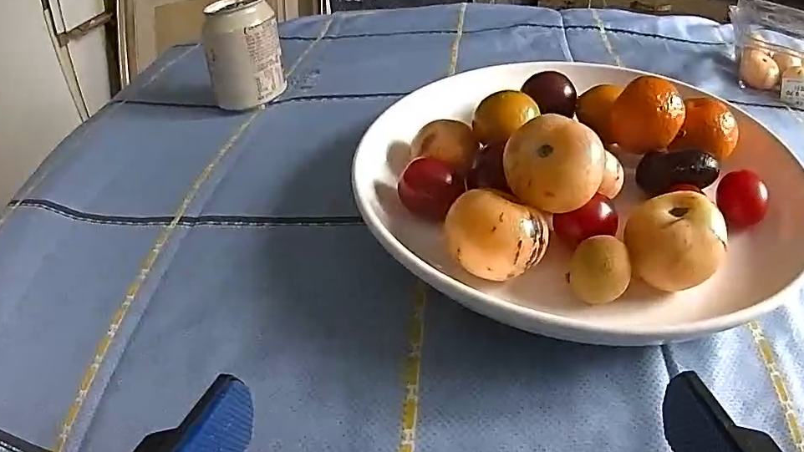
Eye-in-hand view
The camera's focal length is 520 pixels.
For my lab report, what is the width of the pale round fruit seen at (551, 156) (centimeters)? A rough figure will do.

I'd put it at 4 centimeters.

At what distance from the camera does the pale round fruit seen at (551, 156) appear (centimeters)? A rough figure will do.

Estimated at 21 centimeters.

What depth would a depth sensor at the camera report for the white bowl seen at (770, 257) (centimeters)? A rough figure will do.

23 centimeters.

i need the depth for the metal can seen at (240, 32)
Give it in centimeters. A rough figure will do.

Looks like 35 centimeters.

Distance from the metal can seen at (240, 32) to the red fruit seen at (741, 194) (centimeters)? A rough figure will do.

The distance is about 36 centimeters.

